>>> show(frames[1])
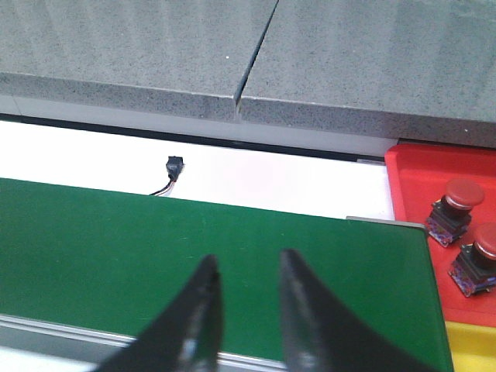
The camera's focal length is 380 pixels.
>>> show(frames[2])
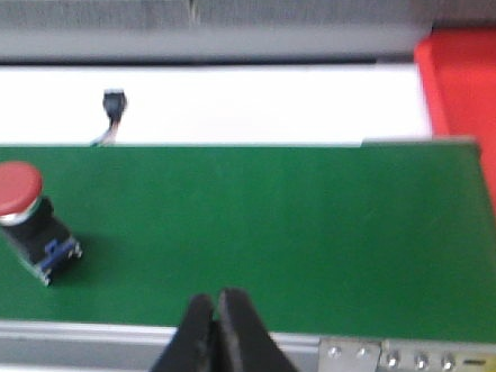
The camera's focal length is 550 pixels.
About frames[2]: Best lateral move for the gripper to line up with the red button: left.
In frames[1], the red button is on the right.
